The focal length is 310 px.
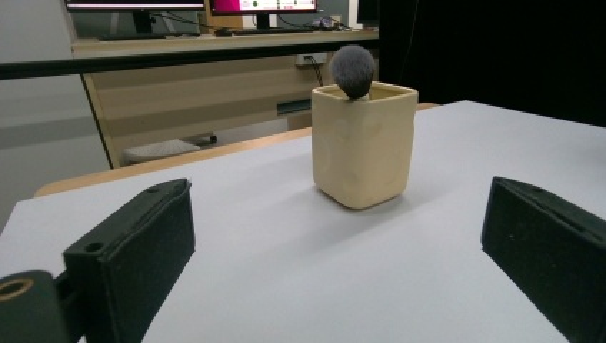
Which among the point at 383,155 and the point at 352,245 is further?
the point at 383,155

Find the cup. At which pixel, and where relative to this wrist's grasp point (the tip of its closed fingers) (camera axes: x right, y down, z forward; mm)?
[363, 145], offset (43, -31, 158)

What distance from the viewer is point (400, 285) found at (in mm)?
221

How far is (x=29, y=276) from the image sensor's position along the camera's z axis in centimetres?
5.6

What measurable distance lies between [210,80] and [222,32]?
243mm

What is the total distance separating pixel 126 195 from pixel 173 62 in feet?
2.637

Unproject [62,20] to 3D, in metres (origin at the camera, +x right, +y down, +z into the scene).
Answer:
(-0.813, -0.508, 1.036)

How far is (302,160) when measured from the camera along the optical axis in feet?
1.393

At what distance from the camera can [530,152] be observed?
1.410 feet

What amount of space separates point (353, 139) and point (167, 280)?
0.702 ft

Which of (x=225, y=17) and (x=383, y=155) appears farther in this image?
(x=225, y=17)

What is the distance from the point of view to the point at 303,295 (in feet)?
0.708

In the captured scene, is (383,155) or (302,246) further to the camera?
(383,155)

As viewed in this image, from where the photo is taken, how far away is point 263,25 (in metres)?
1.796

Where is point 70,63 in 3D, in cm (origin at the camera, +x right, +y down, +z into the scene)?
(-66.1, -30.7, 87.2)

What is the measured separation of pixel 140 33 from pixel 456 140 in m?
1.666

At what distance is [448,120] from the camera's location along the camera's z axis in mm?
568

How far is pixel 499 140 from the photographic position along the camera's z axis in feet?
1.545
